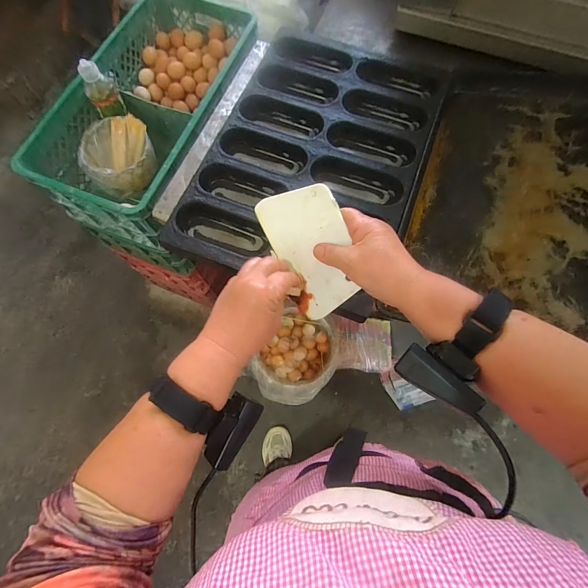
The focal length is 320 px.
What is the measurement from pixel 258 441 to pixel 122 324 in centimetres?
72.5

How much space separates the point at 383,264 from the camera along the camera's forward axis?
0.950 ft

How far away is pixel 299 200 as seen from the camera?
0.339m

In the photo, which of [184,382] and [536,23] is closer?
[184,382]

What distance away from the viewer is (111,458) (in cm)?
25.7

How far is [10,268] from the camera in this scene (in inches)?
55.38

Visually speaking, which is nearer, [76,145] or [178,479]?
[178,479]

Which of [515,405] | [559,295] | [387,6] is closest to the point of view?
[515,405]

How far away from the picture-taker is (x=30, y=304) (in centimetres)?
133.4

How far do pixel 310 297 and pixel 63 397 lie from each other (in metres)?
1.335

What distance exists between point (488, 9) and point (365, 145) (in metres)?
0.489

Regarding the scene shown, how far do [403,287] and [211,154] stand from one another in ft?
1.694

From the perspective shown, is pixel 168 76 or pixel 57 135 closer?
pixel 57 135

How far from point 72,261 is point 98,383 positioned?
0.575m

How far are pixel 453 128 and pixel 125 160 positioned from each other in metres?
0.800

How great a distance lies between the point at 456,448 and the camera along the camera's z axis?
3.856 ft

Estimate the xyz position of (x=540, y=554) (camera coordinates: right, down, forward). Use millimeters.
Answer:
(149, 157, 191)

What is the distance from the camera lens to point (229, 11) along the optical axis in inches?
33.55

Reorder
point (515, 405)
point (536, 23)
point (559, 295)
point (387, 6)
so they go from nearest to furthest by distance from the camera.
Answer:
1. point (515, 405)
2. point (559, 295)
3. point (536, 23)
4. point (387, 6)

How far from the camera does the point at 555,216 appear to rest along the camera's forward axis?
579mm

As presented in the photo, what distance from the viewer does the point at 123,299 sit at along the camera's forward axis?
131.8 centimetres

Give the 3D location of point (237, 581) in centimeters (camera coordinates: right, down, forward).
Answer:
(-3.5, 17.9, 19.7)

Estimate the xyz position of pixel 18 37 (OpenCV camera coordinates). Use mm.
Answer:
(-1377, -1281, 1583)
